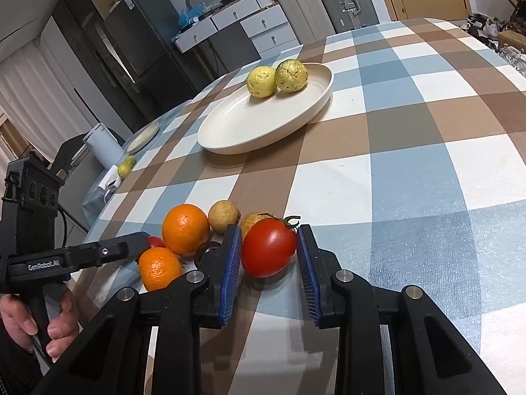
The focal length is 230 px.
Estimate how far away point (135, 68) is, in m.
1.814
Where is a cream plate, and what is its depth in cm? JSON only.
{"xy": [245, 124], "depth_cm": 28.3}
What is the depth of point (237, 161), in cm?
23.7
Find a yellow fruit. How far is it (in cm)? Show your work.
Position in the image: (224, 213)
Opposite edges: (210, 225), (235, 205)
Size in pixels = √((235 − 210)² + (225 − 205)²) = 32 px
Actual size ≈ 2.3 cm
Distance = focal length × actual size ÷ size in pixels = 230 × 2.3 ÷ 32 = 16.5 cm
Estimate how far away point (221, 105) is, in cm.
32.2
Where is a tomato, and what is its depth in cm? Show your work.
Position in the image: (270, 244)
Opposite edges: (246, 234), (289, 261)
Size in pixels = √((289 − 246)² + (261 − 234)²) = 51 px
Actual size ≈ 2.6 cm
Distance = focal length × actual size ÷ size in pixels = 230 × 2.6 ÷ 51 = 11.7 cm
